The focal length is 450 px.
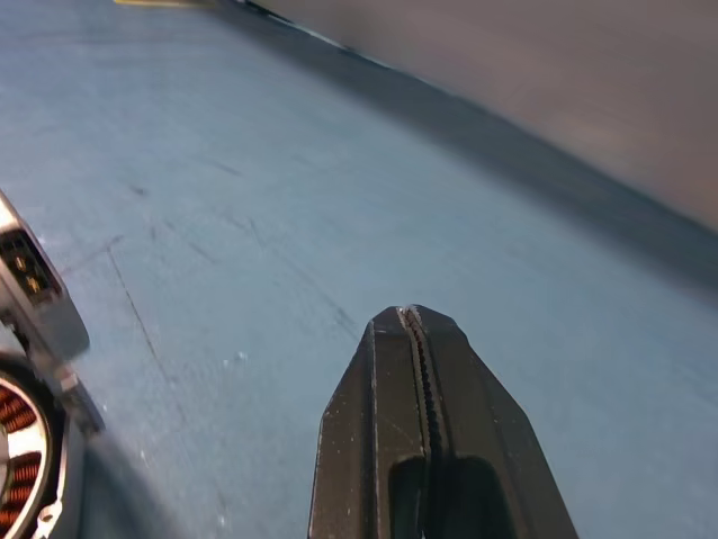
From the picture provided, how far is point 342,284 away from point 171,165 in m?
0.162

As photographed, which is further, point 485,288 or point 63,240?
point 485,288

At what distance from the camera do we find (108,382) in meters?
0.186

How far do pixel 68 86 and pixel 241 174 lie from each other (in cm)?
19.5

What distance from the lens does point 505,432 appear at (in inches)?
2.57

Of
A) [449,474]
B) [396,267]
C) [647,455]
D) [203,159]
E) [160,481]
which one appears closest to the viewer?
[449,474]

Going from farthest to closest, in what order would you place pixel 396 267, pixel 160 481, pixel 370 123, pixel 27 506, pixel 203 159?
1. pixel 370 123
2. pixel 203 159
3. pixel 396 267
4. pixel 160 481
5. pixel 27 506

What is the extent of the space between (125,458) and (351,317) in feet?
0.417

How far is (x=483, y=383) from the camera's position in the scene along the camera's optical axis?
7.3cm

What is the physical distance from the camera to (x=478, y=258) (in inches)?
12.84

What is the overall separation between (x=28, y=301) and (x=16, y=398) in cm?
3.7

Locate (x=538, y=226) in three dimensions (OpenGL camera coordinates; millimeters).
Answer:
(155, 37, -385)

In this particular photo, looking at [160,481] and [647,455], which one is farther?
[647,455]

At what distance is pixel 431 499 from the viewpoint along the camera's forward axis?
65mm

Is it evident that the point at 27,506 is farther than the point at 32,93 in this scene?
No

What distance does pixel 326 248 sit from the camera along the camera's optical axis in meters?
0.292

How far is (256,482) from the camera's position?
167 millimetres

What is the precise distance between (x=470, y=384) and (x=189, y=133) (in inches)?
14.20

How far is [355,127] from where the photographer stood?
458 mm

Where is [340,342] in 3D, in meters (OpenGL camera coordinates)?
(-0.010, -0.038, -0.233)

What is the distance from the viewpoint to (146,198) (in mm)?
287

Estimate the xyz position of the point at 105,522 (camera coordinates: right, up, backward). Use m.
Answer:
(-0.084, -0.084, -0.144)

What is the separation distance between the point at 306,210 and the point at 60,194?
0.155 meters
